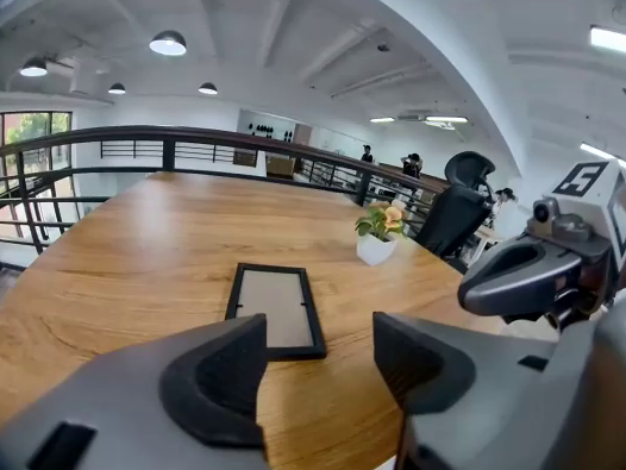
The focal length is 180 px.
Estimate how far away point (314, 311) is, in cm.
22.6
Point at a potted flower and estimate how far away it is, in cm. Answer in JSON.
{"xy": [376, 230], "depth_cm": 36.4}
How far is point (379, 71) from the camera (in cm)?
320.0
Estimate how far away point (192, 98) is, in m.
3.704
